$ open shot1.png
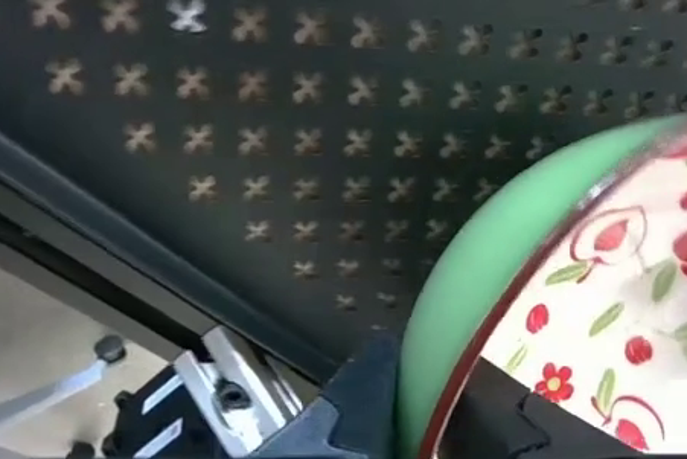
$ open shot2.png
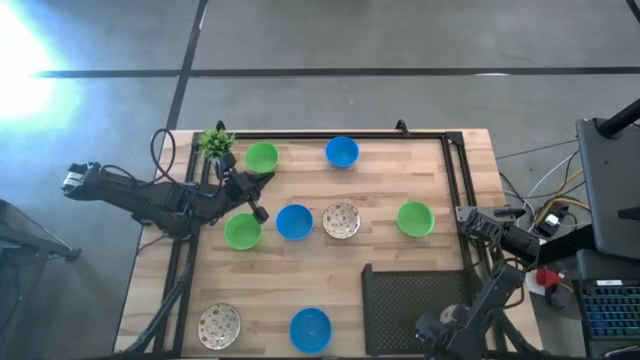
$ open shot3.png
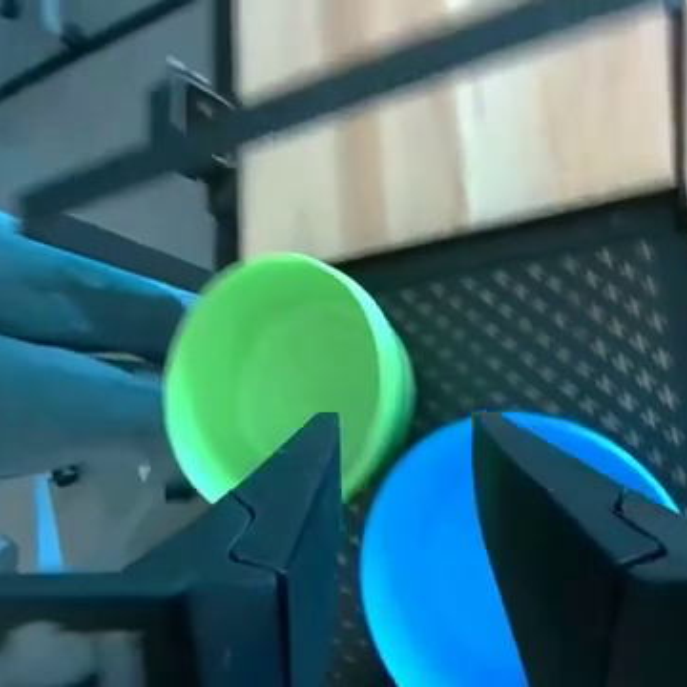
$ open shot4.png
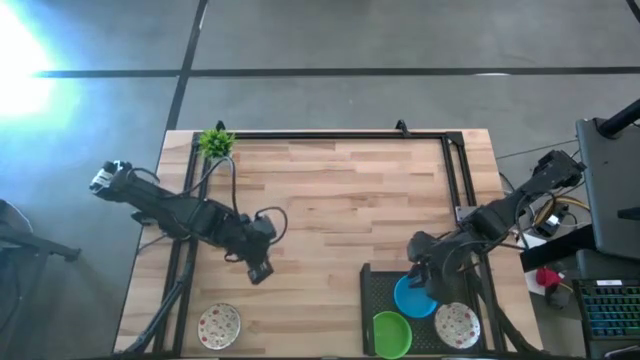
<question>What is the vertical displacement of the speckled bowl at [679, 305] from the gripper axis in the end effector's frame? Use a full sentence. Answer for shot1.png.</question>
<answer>The end-effector-frame vertical offset from the gripper line to the speckled bowl at [679, 305] comes out to 0.1 inches up.</answer>
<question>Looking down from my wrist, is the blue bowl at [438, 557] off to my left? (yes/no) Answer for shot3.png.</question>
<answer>no</answer>
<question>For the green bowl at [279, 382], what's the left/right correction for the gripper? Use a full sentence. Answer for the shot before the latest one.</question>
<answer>I need to move sideways to line up with the green bowl at [279, 382], and the move is 2.2 inches left.</answer>
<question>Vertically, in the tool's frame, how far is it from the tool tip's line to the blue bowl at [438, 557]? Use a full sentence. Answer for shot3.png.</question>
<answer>In the end effector frame, the vertical misalignment between the approach axis and the blue bowl at [438, 557] is 4.9 inches down.</answer>
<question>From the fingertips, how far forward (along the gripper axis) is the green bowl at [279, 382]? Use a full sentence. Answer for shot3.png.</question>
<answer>Depth-wise, along the approach, the green bowl at [279, 382] lies in front of the fingers by 8.1 inches.</answer>
